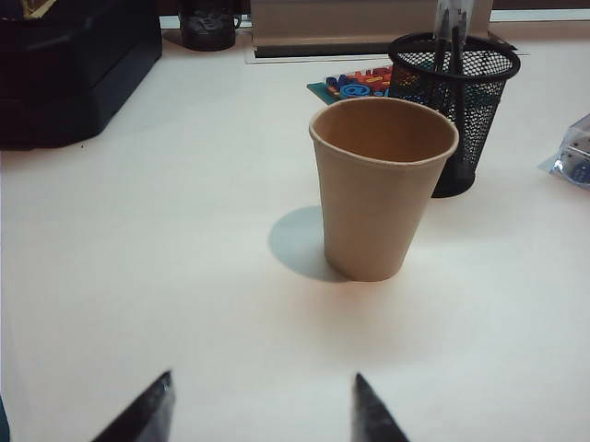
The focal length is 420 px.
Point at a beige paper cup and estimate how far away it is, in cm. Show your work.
Location: (383, 149)
Edges: (326, 257), (399, 100)
Apparent size = √((399 - 326)² + (257 - 100)²) = 173 px
True size ≈ 10.5 cm
Distance = focal length × true size / apparent size = 420 × 10.5 / 173 = 25.5 cm
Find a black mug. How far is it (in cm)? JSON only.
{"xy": [207, 20], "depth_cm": 55.2}
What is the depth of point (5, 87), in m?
0.33
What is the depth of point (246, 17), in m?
0.64
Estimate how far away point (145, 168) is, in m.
0.35
